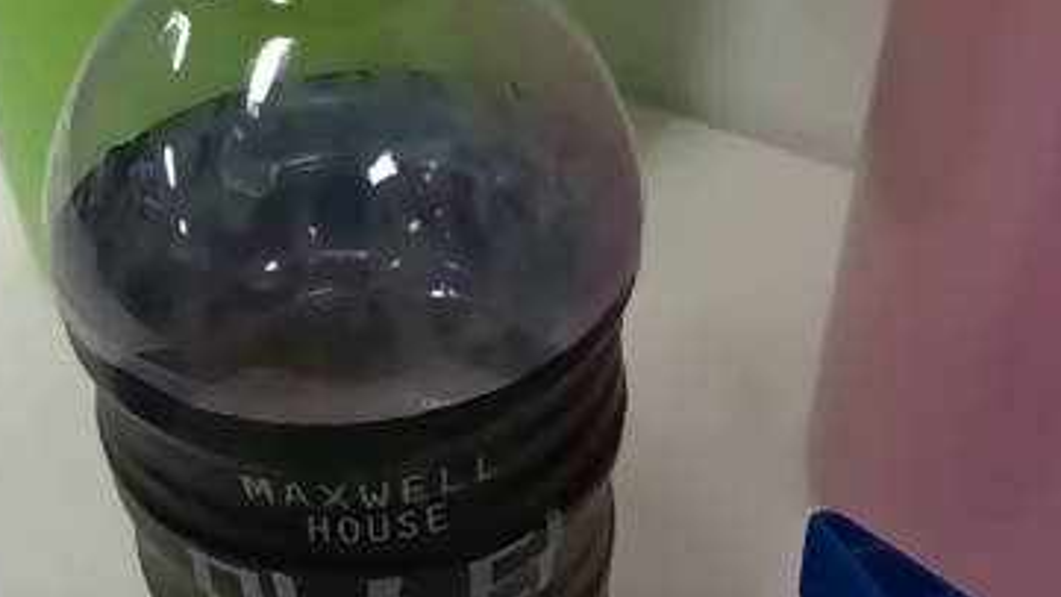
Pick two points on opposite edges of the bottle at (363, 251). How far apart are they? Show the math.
Actual span ≈ 6.4 cm
Edges: (54, 251), (639, 251)
Span in the image = 639 − 54 = 585 px
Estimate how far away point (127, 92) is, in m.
0.12
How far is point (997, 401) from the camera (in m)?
0.17
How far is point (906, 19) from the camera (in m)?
0.18
